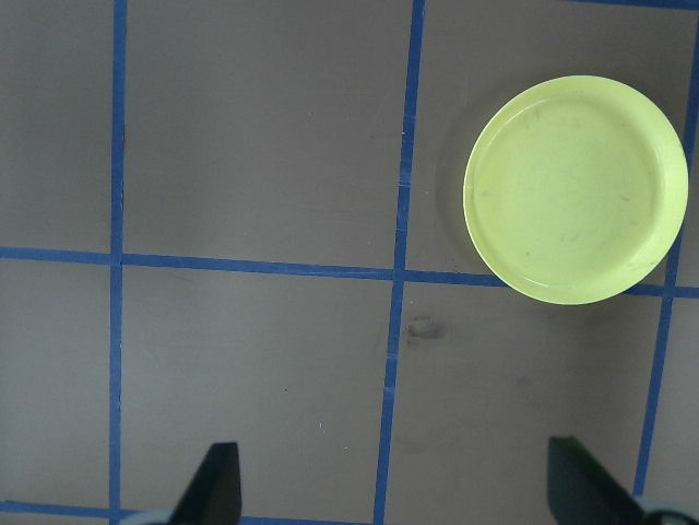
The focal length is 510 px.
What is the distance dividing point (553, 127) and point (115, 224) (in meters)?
0.378

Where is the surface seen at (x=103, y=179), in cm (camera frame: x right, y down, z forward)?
(-21.2, -6.9, 42.6)

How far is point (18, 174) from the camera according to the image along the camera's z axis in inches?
16.73

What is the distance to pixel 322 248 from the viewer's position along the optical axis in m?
0.434

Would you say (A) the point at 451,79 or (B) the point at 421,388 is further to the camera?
(B) the point at 421,388

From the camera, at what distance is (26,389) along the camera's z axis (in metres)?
0.450

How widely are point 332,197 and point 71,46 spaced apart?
24.6cm

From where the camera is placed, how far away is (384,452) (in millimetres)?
459

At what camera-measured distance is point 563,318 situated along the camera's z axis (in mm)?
443

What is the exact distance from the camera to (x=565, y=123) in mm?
418

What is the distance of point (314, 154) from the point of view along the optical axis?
42.4 cm

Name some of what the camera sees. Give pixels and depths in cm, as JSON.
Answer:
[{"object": "yellow plate", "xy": [577, 189], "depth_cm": 42.6}]

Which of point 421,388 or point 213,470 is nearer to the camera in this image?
point 213,470

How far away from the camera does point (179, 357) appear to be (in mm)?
446

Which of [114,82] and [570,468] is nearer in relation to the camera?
[570,468]

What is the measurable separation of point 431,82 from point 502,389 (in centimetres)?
27.3

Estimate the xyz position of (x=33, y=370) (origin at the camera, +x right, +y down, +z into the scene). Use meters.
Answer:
(-0.285, 0.096, 0.447)

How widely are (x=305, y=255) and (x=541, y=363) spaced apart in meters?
0.229
